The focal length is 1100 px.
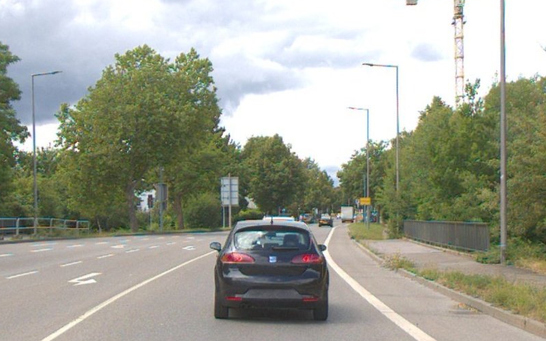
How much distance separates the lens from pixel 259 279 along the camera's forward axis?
15.6 metres

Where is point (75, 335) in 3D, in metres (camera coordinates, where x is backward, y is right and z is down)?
(-13.30, -2.41, 1.92)

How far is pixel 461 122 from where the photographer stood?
61.5m

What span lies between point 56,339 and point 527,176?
74.9 feet

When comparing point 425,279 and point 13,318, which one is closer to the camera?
point 13,318

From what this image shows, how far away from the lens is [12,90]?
62.4 metres

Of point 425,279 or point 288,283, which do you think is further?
point 425,279

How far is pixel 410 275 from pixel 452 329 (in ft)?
41.4

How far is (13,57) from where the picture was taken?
2498 inches

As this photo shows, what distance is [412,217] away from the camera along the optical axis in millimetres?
58960

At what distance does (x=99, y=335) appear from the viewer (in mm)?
13394

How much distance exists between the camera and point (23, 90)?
62256mm

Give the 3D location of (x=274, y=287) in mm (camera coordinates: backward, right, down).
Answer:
(-15511, 19, 1578)

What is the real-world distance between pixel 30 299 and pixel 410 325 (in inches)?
269

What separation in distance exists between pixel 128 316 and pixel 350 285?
8.73 metres

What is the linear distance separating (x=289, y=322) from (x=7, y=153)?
50.8 metres

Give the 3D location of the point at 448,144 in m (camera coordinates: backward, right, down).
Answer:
(-59.15, 9.41, -1.32)

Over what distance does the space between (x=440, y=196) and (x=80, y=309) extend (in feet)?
151

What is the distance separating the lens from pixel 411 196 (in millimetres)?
64625

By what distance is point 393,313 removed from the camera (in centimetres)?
1710
